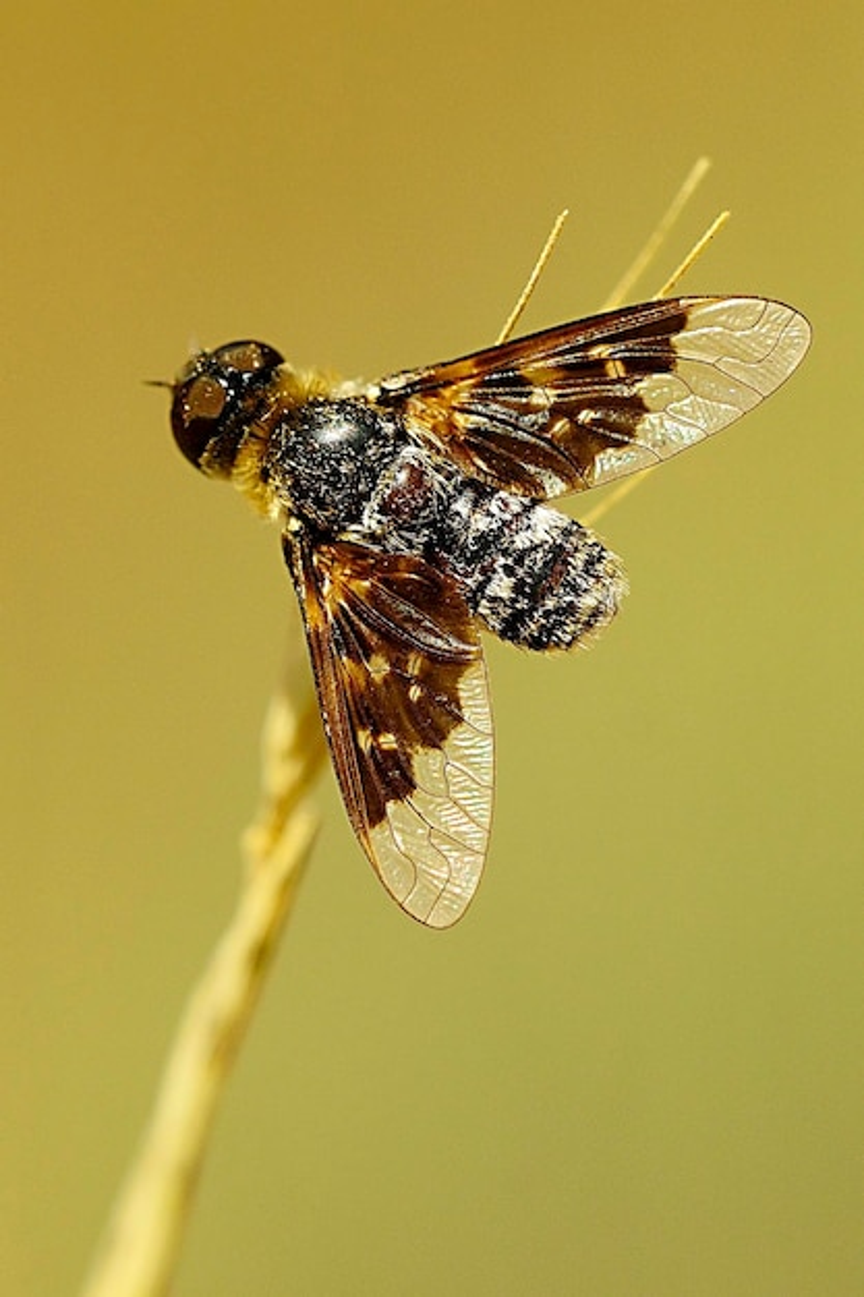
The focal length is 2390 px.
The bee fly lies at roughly 5 cm from the camera.
